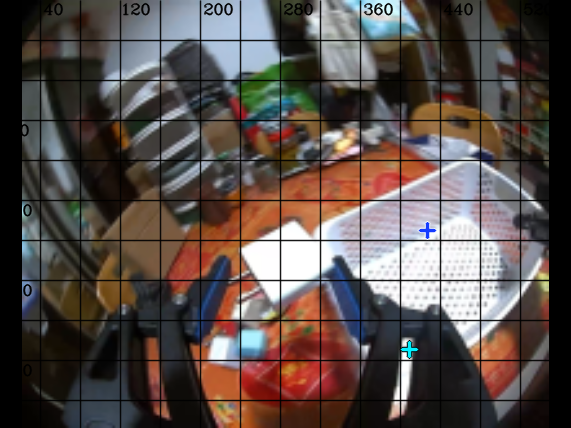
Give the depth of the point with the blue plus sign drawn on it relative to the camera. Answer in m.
roughly 0.271 m
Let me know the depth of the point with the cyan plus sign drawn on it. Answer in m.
roughly 0.163 m
